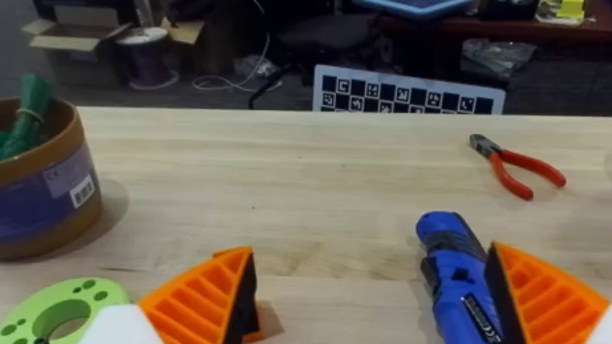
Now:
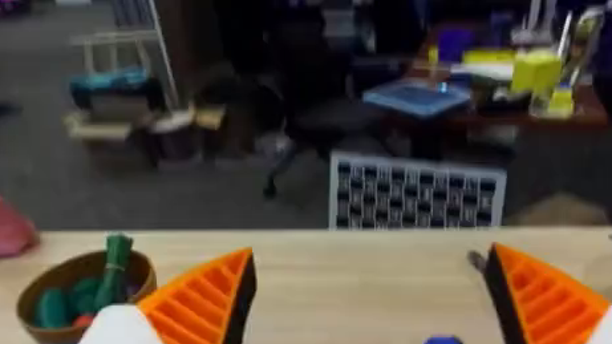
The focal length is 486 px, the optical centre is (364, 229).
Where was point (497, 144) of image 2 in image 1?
[491, 75]
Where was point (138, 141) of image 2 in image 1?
[106, 55]
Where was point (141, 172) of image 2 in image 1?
[111, 90]
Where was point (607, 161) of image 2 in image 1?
[604, 97]
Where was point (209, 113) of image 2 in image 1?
[184, 27]
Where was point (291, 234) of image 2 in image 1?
[262, 112]
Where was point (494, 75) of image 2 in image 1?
out of view
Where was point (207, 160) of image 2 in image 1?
[184, 82]
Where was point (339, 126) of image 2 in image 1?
[324, 43]
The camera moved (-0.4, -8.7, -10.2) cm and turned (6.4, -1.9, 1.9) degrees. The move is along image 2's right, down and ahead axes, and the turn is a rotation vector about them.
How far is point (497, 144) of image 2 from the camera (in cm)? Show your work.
Match in image 1: (491, 75)
Lens distortion: small
With the camera's turn undone = (491, 75) rotated by (-6.4, 1.9, -1.9) degrees = (500, 128)
Parallax in y = 128 - 144 = -16 px
Pixels from centre = 128 - 229 = -101 px
Depth = (focal length * move down - pixels from centre * move ahead) / parallax = (486 * (-8.7) - (-101) * (-10.2)) / (-16) = (-4228.2 - 1030.2) / (-16) = -5258.4 / (-16) = 328.6 cm
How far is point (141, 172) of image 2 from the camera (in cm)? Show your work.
Match in image 1: (111, 90)
Lens distortion: small
With the camera's turn undone = (111, 90) rotated by (-6.4, 1.9, -1.9) degrees = (133, 157)
Parallax in y = 157 - 172 = -15 px
Pixels from centre = 157 - 229 = -72 px
Depth = (focal length * move down - pixels from centre * move ahead) / parallax = (486 * (-8.7) - (-72) * (-10.2)) / (-15) = (-4228.2 - 734.4) / (-15) = -4962.6 / (-15) = 330.8 cm
